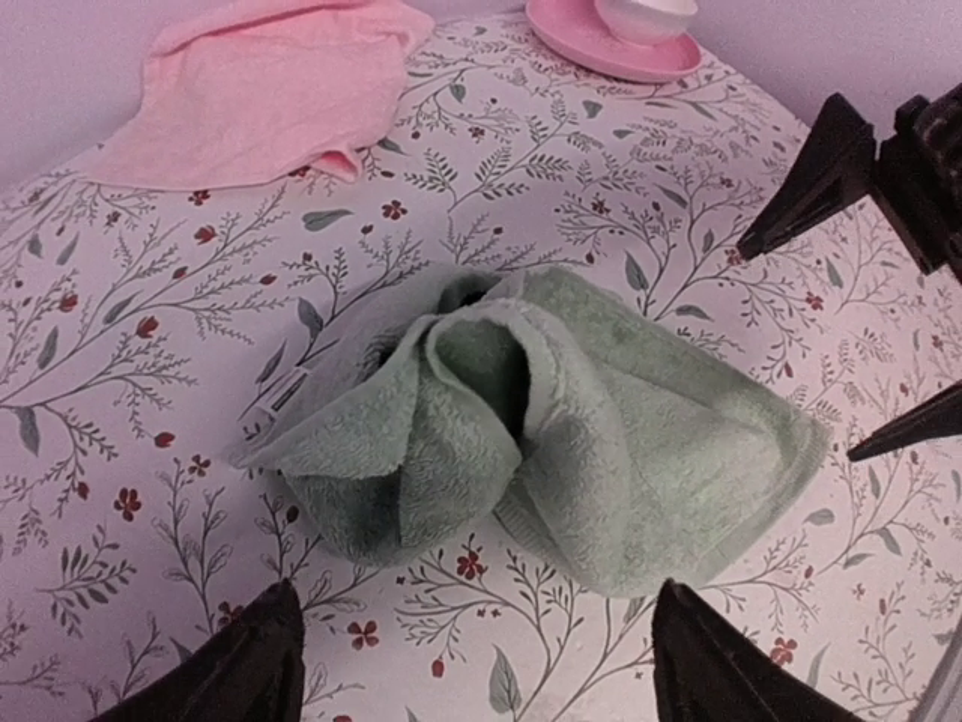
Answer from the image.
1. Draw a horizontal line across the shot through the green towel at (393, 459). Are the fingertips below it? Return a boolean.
True
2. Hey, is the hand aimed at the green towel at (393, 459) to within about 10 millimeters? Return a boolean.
False
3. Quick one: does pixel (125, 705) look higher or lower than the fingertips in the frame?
Lower
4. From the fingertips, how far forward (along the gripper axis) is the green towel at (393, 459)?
61 millimeters
